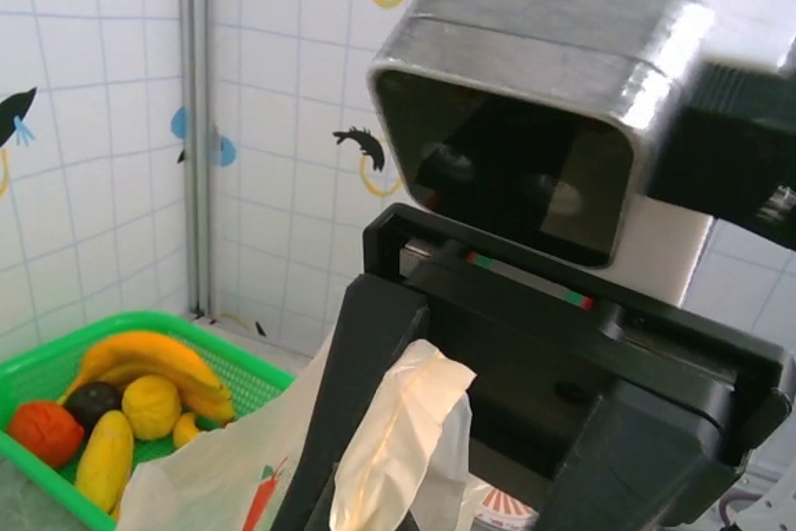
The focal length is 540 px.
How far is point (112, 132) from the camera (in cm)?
68.2
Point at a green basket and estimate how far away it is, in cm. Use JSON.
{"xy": [36, 375], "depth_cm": 61.8}
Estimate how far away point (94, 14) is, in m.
0.61
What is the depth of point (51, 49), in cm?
57.2
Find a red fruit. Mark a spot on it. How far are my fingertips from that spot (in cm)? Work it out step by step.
Where the fingertips would meet: at (359, 494), depth ≈ 9.6 cm
Red fruit: at (42, 426), depth ≈ 56.2 cm
Ahead = object depth - fingertip depth = 56.2 - 9.6 = 46.6 cm
Right of the fingertips ≈ -32.6 cm
Down from the fingertips ≈ 9.1 cm
Straight-line distance = √(ahead² + right² + down²) = √(46.6² + (-32.6)² + 9.1²) = 57.6 cm
